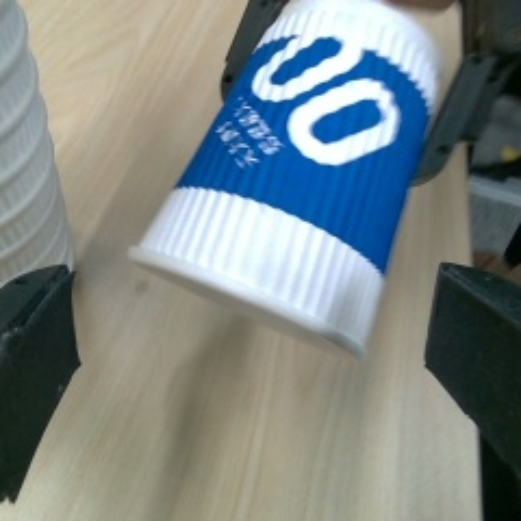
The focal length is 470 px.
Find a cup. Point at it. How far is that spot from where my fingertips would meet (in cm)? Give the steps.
Where the fingertips would meet: at (246, 292), depth: about 11.4 cm
Cup: at (272, 233), depth: about 11.2 cm
Forward = object depth - fingertip depth = 11.2 - 11.4 = -0.2 cm
Right of the fingertips: about 0.6 cm
Down from the fingertips: about -1.4 cm
Distance = sqrt(forward^2 + right^2 + down^2) = sqrt((-0.2)^2 + 0.6^2 + (-1.4)^2) = 1.5 cm
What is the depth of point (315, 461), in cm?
17.7
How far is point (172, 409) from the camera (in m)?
0.183
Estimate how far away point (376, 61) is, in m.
0.127
